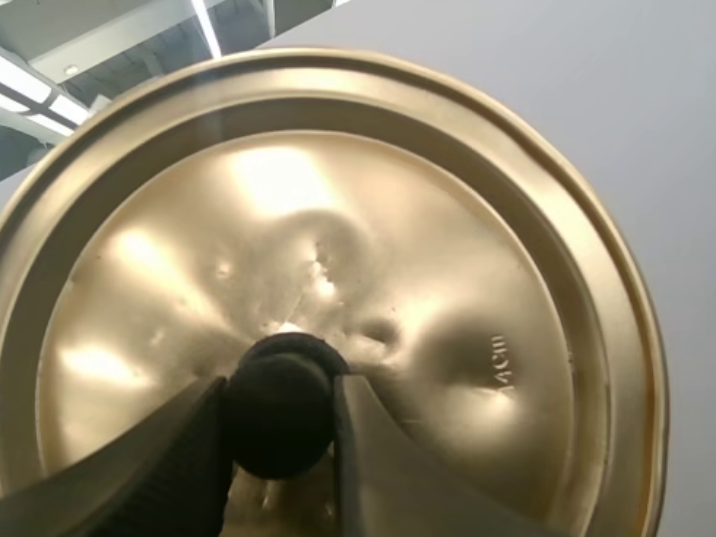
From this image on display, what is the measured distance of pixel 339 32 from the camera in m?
0.387

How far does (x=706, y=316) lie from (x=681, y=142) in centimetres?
12.6

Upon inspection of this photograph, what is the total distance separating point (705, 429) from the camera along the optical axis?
0.415 metres

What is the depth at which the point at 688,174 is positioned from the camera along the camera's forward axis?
0.415m

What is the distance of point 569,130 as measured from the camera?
40.6cm

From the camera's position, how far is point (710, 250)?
417mm

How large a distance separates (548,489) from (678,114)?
1.198 ft

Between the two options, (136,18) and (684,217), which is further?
(136,18)

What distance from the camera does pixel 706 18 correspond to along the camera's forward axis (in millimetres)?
410

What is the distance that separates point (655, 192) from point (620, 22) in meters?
0.124

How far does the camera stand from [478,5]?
1.304 ft

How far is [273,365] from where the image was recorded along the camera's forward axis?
0.121m

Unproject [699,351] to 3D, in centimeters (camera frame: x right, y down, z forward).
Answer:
(24.3, 5.9, 41.3)

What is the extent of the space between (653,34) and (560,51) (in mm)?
70

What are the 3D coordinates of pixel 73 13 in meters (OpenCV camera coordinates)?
(-0.782, -0.700, 1.510)

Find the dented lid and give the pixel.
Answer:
[333,233]
